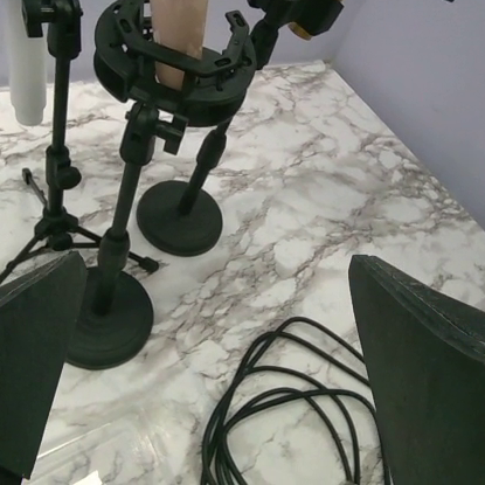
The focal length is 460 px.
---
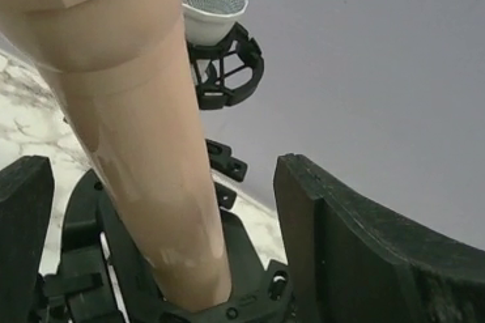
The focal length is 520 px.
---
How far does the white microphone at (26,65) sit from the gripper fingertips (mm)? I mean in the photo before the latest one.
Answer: 321 mm.
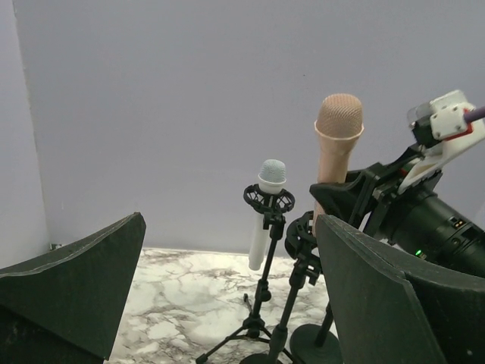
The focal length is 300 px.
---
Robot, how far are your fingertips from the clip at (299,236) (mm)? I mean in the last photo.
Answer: Distance is 299 mm.
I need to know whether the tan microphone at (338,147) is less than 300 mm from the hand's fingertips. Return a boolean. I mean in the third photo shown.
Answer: True
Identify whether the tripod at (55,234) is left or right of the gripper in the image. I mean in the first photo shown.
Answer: My answer: left.
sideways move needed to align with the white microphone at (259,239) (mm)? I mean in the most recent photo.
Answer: Maybe 35 mm to the right.
